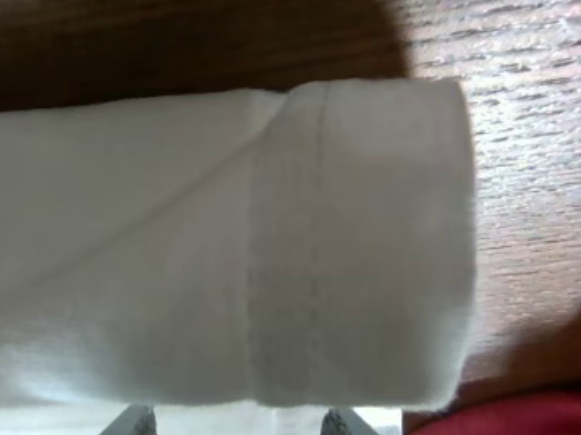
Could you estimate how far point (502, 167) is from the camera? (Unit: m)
around 0.094 meters
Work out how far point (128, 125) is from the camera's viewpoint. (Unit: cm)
around 7.1 centimeters
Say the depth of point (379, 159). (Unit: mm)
around 67 millimeters
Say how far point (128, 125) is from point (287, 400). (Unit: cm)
around 4.3 centimeters
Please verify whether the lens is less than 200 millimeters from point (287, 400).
yep
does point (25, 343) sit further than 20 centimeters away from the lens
nope
